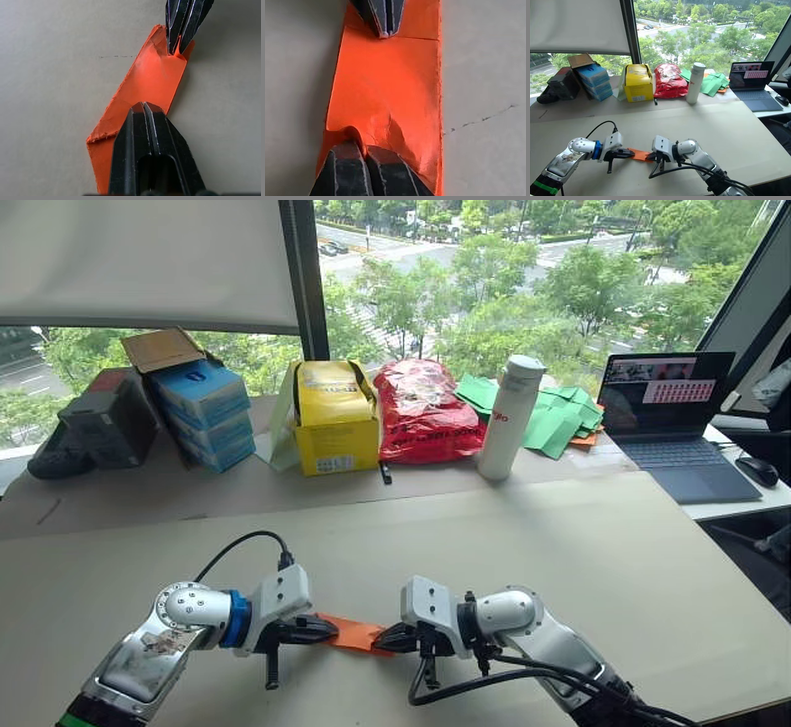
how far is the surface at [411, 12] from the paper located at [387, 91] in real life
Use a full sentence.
The real-world distance between the paper located at [387, 91] and the surface at [411, 12] is approximately 4.0cm.
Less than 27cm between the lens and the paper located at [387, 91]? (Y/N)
Y
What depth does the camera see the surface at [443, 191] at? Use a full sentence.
Along the camera's viewing axis, the surface at [443, 191] is 10.7cm out.
